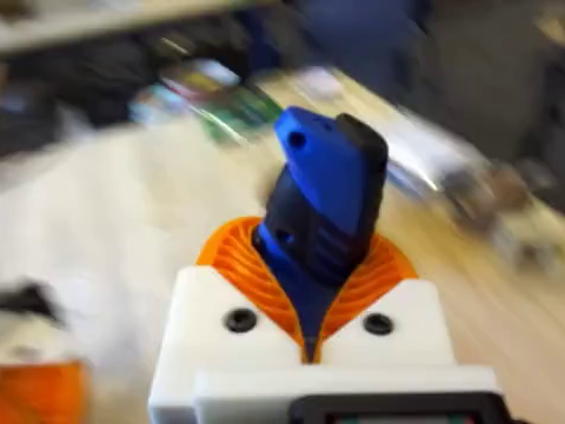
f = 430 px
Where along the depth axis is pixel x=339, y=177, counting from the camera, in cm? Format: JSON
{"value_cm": 16.2}
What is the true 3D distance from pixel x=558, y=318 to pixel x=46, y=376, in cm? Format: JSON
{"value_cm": 47.9}
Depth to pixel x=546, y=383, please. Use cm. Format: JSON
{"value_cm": 40.5}
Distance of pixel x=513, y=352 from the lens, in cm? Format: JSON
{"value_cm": 43.2}
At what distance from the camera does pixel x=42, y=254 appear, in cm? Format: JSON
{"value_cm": 61.7}
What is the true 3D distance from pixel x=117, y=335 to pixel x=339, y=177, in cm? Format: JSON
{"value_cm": 42.9}
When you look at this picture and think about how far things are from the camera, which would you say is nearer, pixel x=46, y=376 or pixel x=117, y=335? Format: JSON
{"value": "pixel x=46, y=376"}
